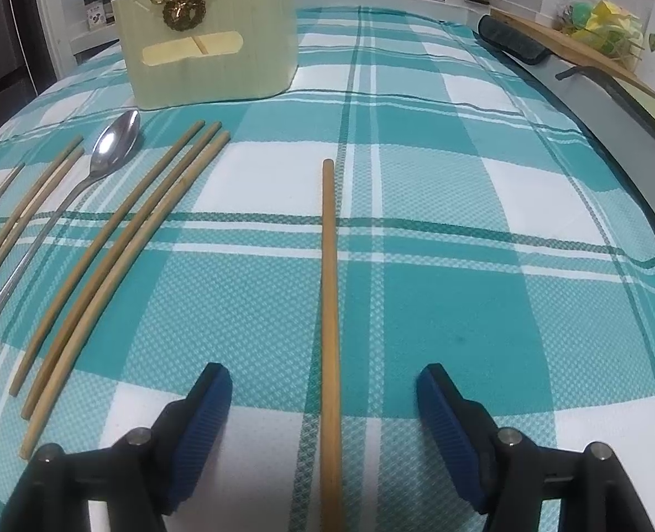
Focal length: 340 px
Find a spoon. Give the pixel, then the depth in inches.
[115, 144], 8 in
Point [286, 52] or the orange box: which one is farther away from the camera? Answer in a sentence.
The camera can't see the orange box from here.
